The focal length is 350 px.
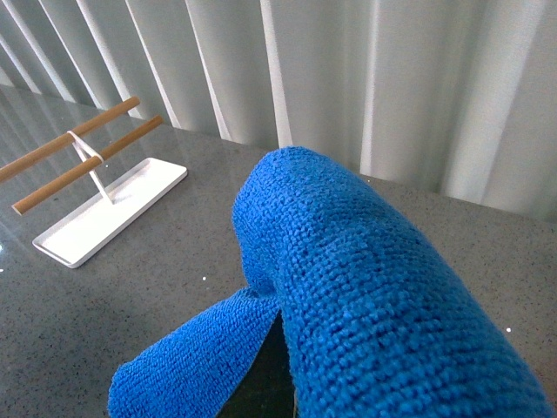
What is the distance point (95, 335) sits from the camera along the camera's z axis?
1.315 ft

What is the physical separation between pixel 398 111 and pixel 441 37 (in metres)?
0.102

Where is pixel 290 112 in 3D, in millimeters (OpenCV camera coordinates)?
(19, -165, 569)

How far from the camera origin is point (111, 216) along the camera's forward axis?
1.837ft

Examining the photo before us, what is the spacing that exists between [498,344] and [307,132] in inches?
21.95

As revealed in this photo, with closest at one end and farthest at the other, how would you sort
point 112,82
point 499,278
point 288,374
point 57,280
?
point 288,374 → point 499,278 → point 57,280 → point 112,82

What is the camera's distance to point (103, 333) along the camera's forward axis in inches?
15.81

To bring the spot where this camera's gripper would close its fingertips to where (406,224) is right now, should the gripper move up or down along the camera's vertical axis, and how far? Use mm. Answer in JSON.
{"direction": "up", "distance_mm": 20}

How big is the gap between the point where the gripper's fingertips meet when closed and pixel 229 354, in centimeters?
3.1

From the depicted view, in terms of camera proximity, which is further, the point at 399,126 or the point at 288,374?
the point at 399,126

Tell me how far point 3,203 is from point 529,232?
0.866 meters

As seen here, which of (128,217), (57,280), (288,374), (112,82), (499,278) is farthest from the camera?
(112,82)

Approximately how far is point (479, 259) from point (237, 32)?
48.7 cm

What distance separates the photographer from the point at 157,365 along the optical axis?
0.362 feet

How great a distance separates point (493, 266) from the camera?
40.0 centimetres

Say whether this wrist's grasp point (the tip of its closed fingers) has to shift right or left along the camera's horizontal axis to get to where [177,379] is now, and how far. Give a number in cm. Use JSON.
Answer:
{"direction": "left", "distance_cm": 3.9}

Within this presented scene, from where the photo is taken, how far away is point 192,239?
19.83 inches

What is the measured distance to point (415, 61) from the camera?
43.1cm

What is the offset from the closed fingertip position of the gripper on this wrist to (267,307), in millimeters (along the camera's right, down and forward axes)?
(-11, 7, 7)

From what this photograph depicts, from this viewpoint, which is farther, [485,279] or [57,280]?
[57,280]

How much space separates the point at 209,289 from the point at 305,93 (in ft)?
1.092

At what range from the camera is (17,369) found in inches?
15.00

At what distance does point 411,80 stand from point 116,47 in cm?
61.2

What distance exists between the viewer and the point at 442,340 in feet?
0.191

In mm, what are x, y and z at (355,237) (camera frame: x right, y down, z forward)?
(16, 5, 73)

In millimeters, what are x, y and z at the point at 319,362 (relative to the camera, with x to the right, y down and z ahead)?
(7, 26, 60)

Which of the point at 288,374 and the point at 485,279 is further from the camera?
the point at 485,279
